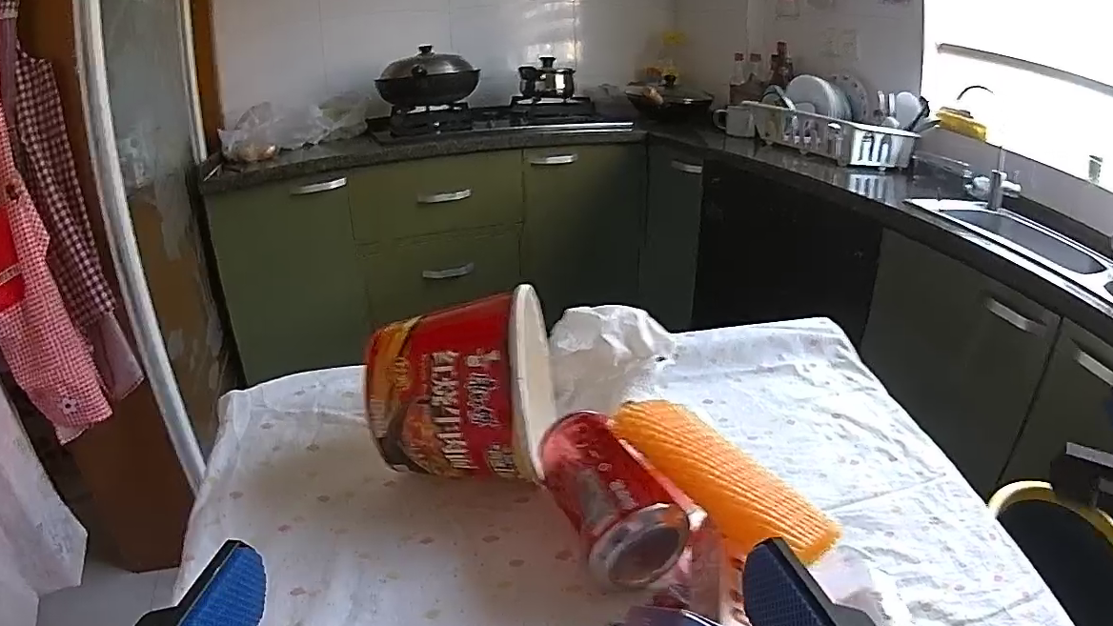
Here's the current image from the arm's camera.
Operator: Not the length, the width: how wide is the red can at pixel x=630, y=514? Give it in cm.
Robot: 5.3
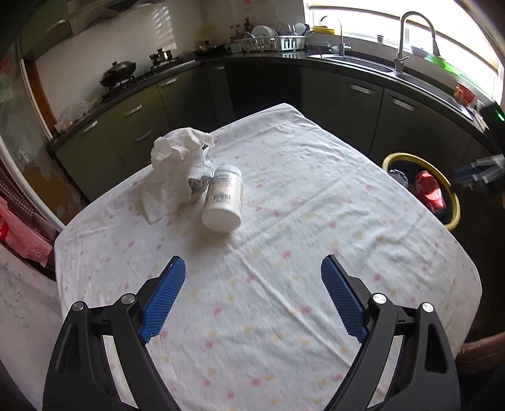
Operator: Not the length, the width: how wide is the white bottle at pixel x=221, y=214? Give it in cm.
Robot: 4.2
